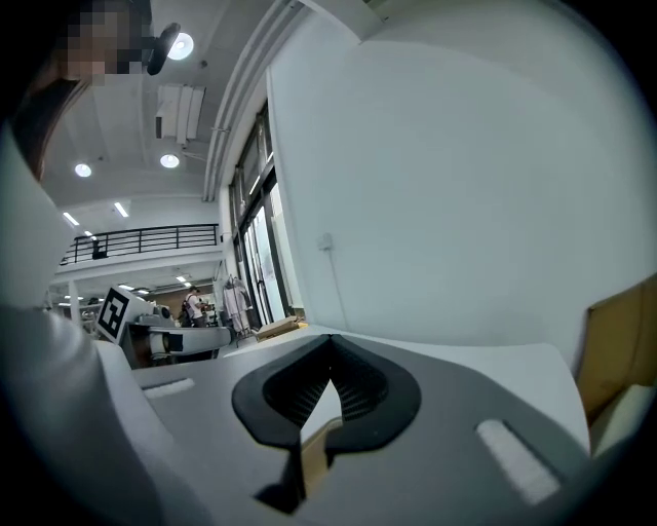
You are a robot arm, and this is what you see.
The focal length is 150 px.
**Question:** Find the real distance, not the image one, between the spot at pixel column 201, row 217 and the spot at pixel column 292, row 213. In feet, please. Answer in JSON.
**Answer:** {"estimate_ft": 18.0}

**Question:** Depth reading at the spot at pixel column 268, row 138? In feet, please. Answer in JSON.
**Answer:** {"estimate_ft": 7.8}

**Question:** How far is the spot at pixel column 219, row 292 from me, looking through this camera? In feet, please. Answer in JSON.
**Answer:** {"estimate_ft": 13.4}

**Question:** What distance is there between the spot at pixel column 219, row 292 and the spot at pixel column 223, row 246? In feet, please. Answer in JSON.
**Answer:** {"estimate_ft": 4.7}

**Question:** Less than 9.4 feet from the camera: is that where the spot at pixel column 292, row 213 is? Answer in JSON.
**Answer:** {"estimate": true}

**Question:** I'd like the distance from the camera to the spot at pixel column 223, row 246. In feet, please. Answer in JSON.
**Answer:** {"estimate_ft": 13.3}

